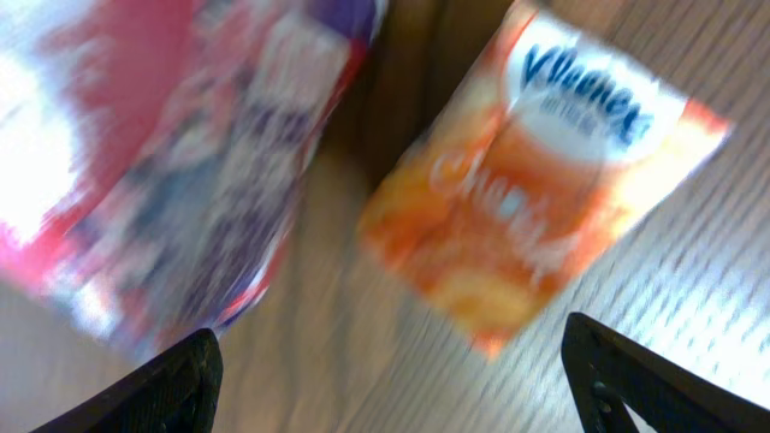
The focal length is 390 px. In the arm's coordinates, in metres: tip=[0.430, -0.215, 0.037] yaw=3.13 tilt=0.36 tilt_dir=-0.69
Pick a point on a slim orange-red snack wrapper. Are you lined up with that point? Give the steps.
Slim orange-red snack wrapper: pixel (568, 138)
Where the gripper would land: (415, 293)
Error right in the image: about 0.038 m
Error up in the image: about 0.052 m
Image right, in the arm's axes = (cos(yaw), sin(yaw)) = (cos(3.13), sin(3.13)) = (-1.000, 0.012)
Image up, in the arm's axes = (-sin(yaw), cos(yaw)) = (-0.012, -1.000)
Move = error right * image right + error up * image up = 0.038 * (-1.000, 0.012) + 0.052 * (-0.012, -1.000) = (-0.039, -0.052) m
Goal = tip + move = (0.430, -0.215) + (-0.039, -0.052) = (0.391, -0.267) m
Distance to move = sqrt((-0.039)^2 + (-0.052)^2) = 0.065 m
Lined up (within 0.02 m)? 0.065 >= 0.02, so no
